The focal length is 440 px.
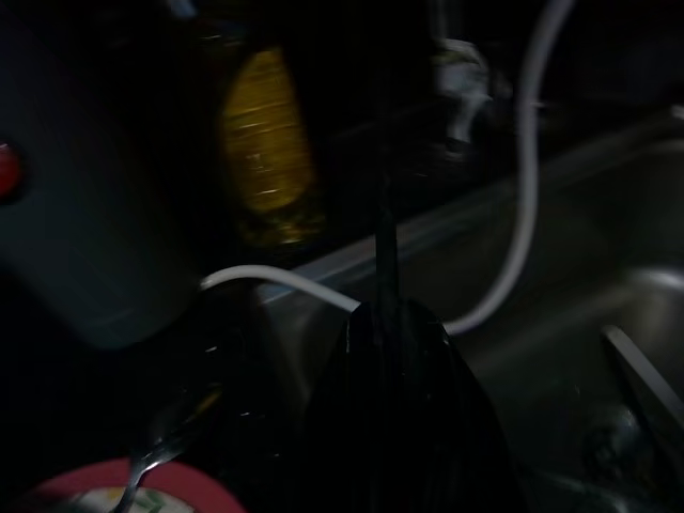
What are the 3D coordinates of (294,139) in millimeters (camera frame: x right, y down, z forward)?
(-41, -99, 366)

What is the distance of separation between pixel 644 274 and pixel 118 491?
0.570 metres

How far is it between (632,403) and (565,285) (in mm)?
136

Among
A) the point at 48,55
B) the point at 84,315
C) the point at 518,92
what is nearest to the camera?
the point at 48,55

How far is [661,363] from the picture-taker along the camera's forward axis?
457 mm

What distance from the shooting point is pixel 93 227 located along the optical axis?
0.271 meters

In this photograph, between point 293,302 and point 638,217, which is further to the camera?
point 638,217

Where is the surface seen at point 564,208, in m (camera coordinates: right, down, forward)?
(0.233, -0.050, 0.451)

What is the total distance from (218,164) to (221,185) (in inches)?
0.77

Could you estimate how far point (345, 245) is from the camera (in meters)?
0.395

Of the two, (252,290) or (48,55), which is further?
(252,290)

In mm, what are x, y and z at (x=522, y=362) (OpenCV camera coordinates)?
(197, 117, 474)

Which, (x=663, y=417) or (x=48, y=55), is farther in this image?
(x=663, y=417)

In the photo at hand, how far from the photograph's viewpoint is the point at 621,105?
0.476 metres

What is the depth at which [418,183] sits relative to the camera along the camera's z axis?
0.435 metres

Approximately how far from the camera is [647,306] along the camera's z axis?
50.4 cm

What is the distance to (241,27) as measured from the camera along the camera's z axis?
0.305 metres

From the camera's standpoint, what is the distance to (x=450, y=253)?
0.420m

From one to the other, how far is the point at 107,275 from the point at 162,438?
0.117 m

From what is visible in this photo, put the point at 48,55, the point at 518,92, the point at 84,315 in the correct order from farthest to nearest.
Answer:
the point at 518,92 > the point at 84,315 > the point at 48,55

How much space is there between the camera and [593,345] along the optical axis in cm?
48.1

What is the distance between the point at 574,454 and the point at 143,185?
443 mm

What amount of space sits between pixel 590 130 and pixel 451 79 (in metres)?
0.181
